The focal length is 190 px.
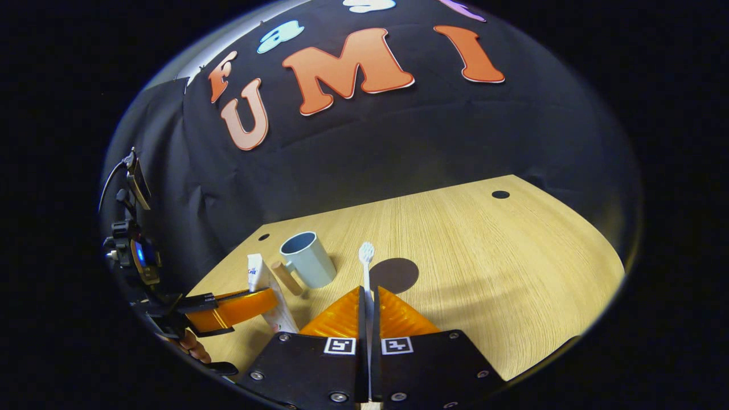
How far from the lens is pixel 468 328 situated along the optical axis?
13.9 cm

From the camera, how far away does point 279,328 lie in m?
0.148

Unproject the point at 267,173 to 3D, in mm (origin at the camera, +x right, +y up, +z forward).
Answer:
(-363, 152, 593)

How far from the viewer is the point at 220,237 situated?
73.2cm

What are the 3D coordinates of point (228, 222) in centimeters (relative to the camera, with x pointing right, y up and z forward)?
(-69.0, -6.8, 71.8)

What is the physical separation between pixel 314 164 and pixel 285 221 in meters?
0.276

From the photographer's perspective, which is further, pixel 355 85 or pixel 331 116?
pixel 331 116

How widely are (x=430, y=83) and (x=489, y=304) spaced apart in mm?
550

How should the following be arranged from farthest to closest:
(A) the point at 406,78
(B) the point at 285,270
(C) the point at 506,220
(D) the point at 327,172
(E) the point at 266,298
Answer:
(D) the point at 327,172 > (A) the point at 406,78 > (C) the point at 506,220 > (B) the point at 285,270 > (E) the point at 266,298

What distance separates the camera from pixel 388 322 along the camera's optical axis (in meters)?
0.090

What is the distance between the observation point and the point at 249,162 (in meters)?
0.581

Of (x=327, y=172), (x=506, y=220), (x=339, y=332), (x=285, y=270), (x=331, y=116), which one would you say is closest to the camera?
(x=339, y=332)

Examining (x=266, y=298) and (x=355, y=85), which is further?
(x=355, y=85)

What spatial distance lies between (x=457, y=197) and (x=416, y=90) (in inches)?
13.53

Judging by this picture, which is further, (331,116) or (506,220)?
(331,116)

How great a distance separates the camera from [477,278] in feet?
0.661

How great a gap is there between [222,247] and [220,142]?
61.0 cm

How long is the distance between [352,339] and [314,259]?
0.201m

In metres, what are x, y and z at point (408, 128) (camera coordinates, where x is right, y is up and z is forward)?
(0.112, 0.249, 0.441)

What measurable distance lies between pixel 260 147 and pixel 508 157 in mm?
831

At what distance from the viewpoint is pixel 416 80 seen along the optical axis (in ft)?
1.163

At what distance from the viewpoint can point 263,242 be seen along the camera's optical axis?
52.4cm

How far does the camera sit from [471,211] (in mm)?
355
